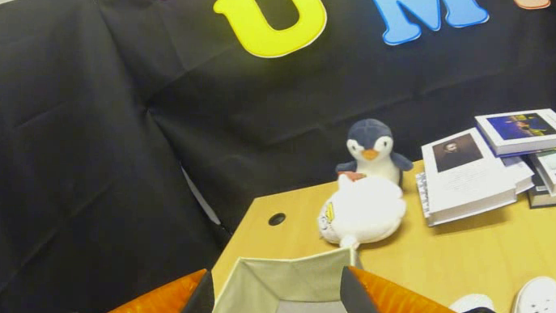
Question: How much distance separates the camera from the penguin plush at <372, 153>?
Answer: 56.0 cm.

Question: For this image, determine the depth of the beige fabric storage box at <267, 289>.
Answer: 40.7 cm.

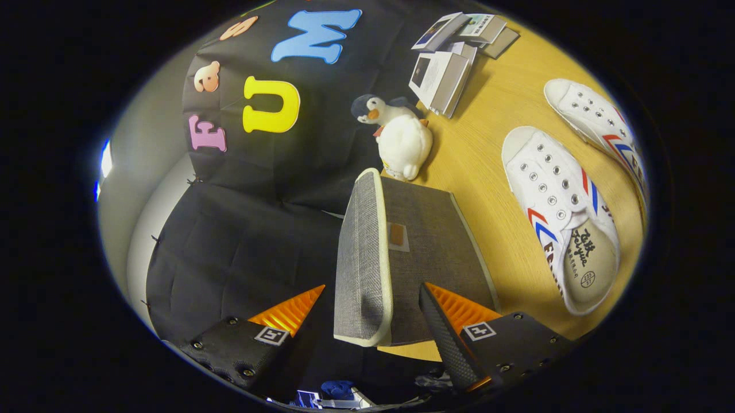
Question: How much distance separates the camera from the yellow wooden table at <493, 120>?
Answer: 24.1 cm.

Question: For this image, determine the depth of the grey fabric storage box at <441, 258>.
Answer: 21.2 cm.

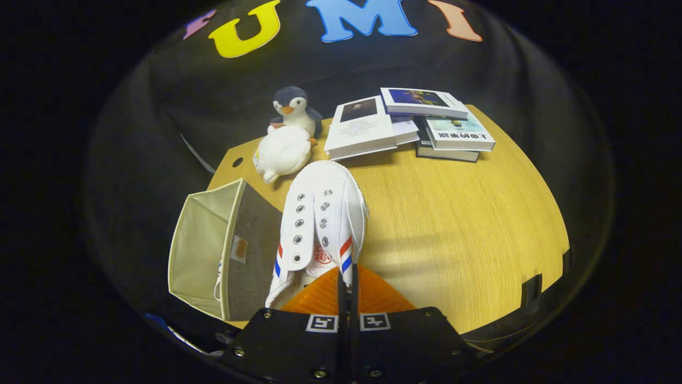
Question: How much distance separates the camera from the spot at pixel <240, 187>?
Answer: 26.9 cm.

Question: For this image, determine the depth of the white plush toy at <282, 150>.
Answer: 44.4 cm.

